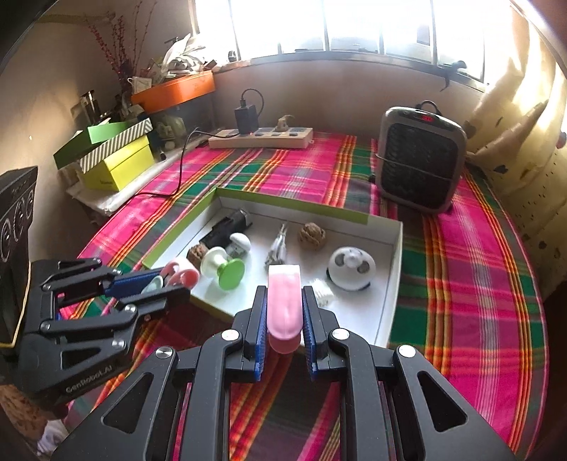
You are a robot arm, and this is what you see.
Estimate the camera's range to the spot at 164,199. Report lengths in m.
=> Depth: 0.357 metres.
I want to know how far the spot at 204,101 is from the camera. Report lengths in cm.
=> 57.4 centimetres, roughly.
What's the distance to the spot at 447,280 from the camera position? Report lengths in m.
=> The depth is 0.183 metres.
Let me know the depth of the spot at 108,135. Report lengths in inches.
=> It's roughly 15.0 inches from the lens.
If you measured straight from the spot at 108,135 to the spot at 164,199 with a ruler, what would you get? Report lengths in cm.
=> About 29.7 centimetres.
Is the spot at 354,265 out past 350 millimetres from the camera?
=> no
